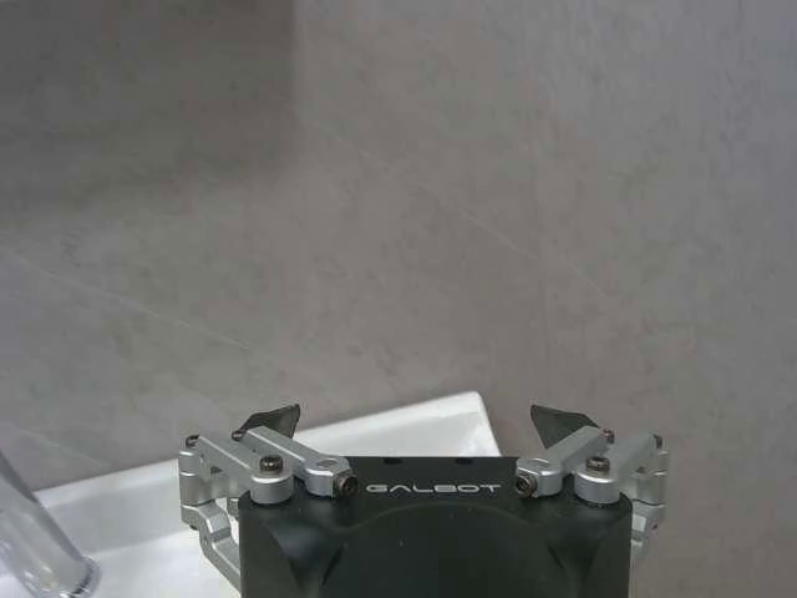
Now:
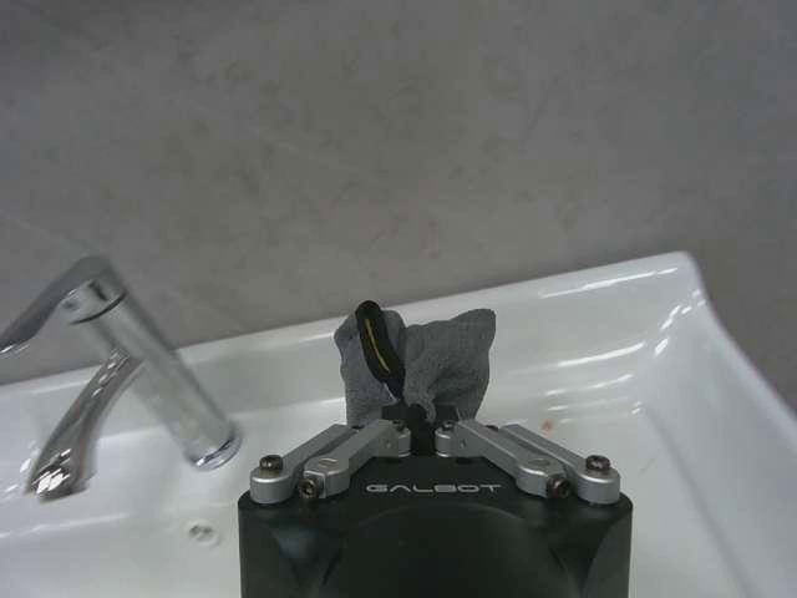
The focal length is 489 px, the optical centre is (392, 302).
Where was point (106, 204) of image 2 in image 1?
out of view
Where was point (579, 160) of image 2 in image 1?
[391, 325]
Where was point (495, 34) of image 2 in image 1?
[320, 241]
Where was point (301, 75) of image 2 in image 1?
[170, 264]
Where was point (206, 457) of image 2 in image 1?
out of view
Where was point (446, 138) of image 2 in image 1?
[288, 310]
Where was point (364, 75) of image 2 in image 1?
[221, 265]
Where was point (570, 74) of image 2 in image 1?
[377, 268]
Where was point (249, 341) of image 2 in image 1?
[114, 480]
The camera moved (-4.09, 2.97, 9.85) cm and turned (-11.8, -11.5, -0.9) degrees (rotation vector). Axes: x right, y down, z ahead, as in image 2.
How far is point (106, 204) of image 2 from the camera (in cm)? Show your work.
Match in image 1: out of view, so can't triangulate
Depth by eye ≈ 37.1 cm
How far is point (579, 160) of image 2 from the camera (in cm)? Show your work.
Match in image 1: (391, 325)
Lens distortion: small
Without the rotation = (391, 325) rotated by (11.8, 11.5, 0.9) degrees = (492, 223)
Parallax in x = 492 − 579 = -87 px
Pixels from centre = 492 − 392 = 100 px
Depth = (focal length × move right − pixels from centre × move ahead) ÷ parallax = (489 × (-4.09) − 100 × 9.85) ÷ (-87) = (-2000.01 − 985) ÷ (-87) = -2985.01 ÷ (-87) = 34.3 cm
